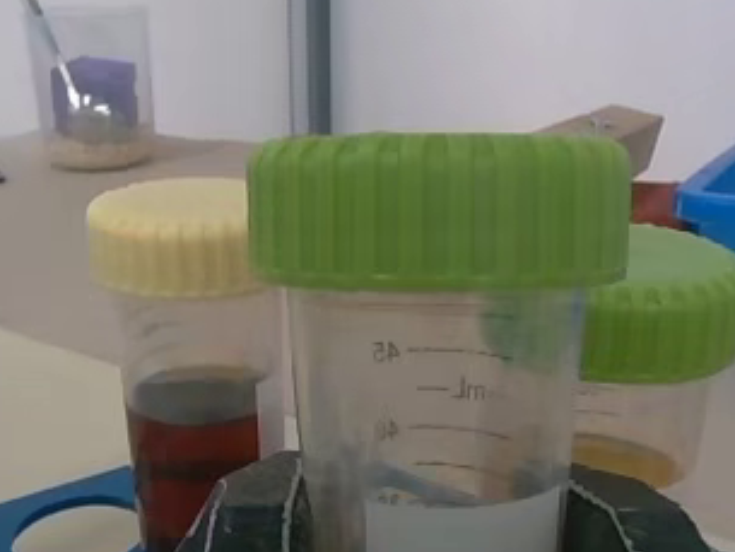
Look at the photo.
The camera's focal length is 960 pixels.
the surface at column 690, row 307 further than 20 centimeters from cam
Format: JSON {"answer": false}
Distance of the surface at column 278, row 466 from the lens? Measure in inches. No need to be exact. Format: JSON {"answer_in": 3}
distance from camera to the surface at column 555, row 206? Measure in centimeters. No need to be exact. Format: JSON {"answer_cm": 7}
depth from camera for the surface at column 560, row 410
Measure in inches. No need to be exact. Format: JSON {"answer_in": 3}
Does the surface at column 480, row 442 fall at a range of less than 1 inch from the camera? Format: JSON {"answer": false}
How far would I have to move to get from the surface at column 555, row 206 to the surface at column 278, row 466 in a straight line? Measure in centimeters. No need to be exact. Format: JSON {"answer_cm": 4}
